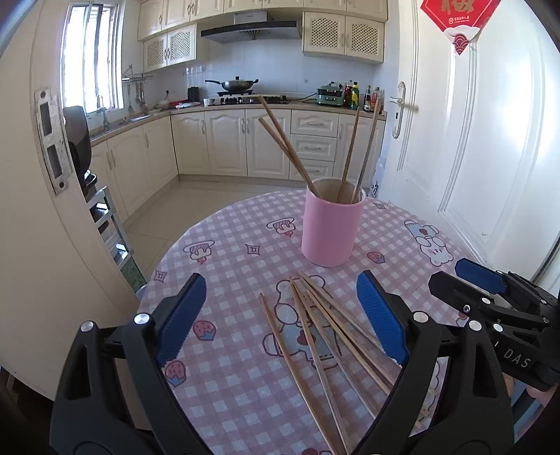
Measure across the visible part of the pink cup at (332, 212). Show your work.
Actual size ≈ 13.1 cm
Edges: (322, 266), (339, 178)
Apparent size = √((339 − 322)² + (266 − 178)²) = 90 px
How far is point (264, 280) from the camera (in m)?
0.285
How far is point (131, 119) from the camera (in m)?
1.656
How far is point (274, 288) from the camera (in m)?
0.275
